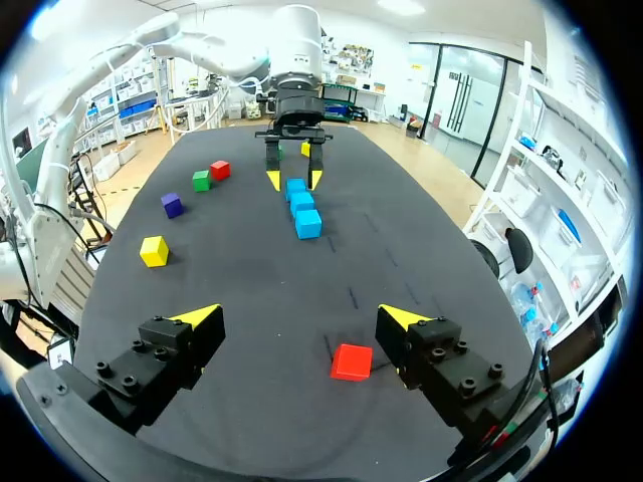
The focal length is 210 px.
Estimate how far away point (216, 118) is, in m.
2.573
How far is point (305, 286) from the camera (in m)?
0.249
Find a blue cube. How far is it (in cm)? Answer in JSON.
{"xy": [306, 221], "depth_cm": 29.1}
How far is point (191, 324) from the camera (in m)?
0.072
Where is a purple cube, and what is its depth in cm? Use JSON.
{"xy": [173, 205], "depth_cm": 30.1}
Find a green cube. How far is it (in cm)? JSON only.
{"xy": [202, 181], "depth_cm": 36.1}
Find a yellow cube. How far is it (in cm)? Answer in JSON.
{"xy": [155, 251], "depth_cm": 22.1}
